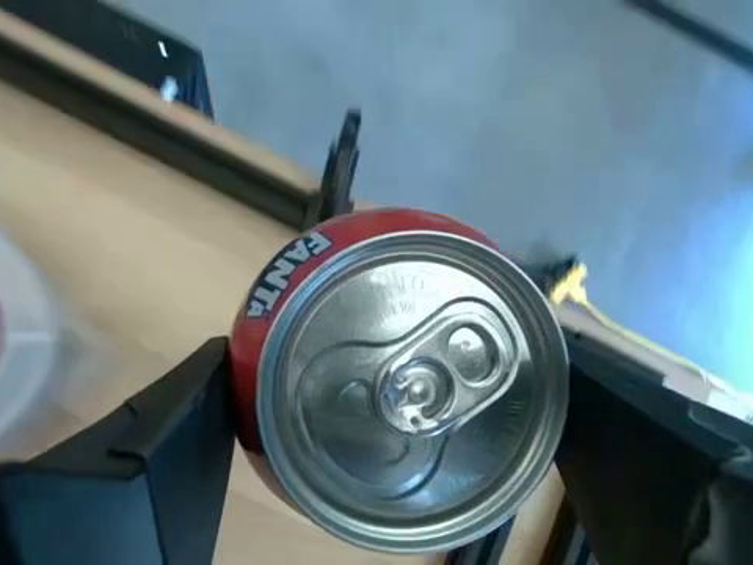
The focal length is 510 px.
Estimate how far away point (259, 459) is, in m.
0.09
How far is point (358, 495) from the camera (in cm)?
8.4
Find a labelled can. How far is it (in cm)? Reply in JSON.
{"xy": [399, 355], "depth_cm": 8.6}
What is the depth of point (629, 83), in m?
1.32
